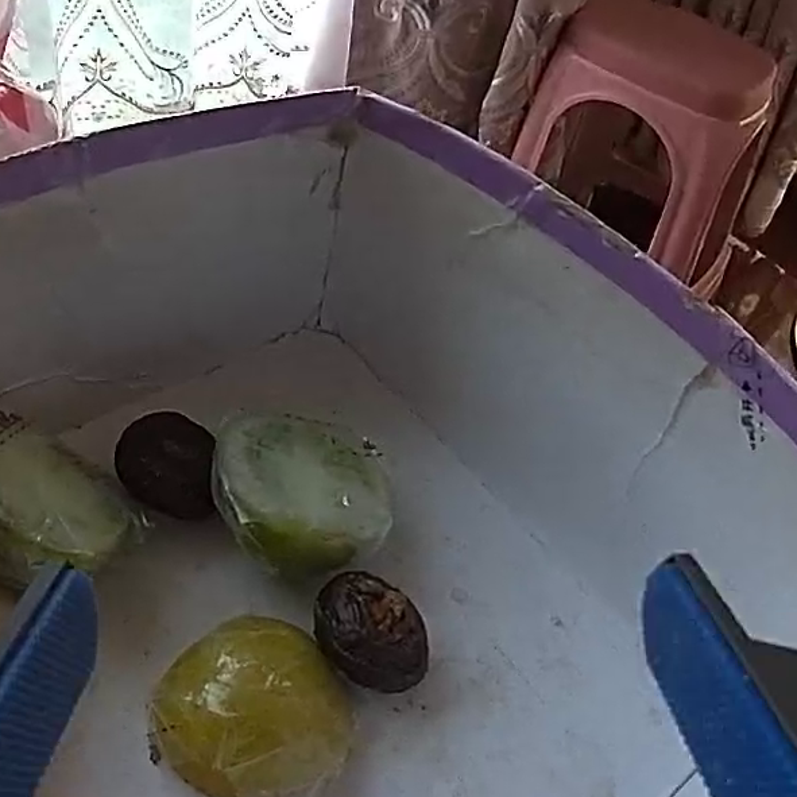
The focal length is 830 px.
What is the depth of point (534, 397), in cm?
28.3
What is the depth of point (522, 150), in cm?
112.8
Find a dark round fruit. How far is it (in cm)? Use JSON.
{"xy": [372, 634], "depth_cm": 23.5}
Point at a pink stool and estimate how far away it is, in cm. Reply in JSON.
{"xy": [695, 80], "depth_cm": 93.4}
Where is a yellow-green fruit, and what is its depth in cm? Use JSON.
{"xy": [252, 719], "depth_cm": 21.2}
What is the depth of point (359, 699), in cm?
24.6
